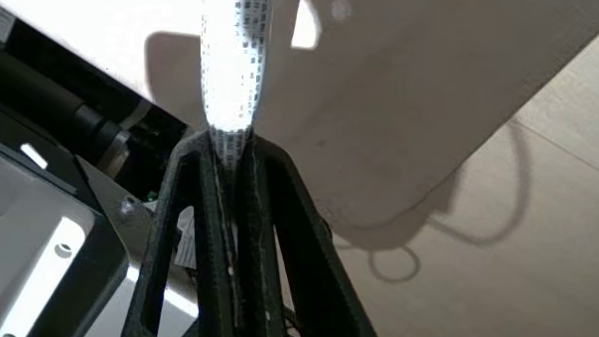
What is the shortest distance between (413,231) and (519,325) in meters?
0.253

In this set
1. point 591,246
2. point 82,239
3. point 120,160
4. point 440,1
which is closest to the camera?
point 440,1

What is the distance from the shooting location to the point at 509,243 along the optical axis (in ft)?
3.589

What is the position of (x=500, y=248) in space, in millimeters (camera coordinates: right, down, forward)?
(311, 127, 1103)

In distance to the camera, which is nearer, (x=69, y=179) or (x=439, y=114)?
(x=439, y=114)

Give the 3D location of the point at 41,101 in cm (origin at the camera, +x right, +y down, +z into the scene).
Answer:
(-19.7, -5.1, 46.6)

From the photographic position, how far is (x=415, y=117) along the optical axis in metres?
0.165

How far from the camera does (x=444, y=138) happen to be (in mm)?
167

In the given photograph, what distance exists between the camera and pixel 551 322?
3.806 feet

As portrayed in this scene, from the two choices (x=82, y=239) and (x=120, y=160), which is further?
(x=120, y=160)

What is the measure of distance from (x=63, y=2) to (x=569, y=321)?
1150 millimetres

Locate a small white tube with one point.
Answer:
(242,44)

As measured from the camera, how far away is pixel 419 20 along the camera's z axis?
0.153 meters

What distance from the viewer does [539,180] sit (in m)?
1.033

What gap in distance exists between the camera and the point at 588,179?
102.3cm

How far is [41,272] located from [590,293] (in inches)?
38.09

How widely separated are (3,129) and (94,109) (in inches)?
4.48

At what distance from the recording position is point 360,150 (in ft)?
0.564
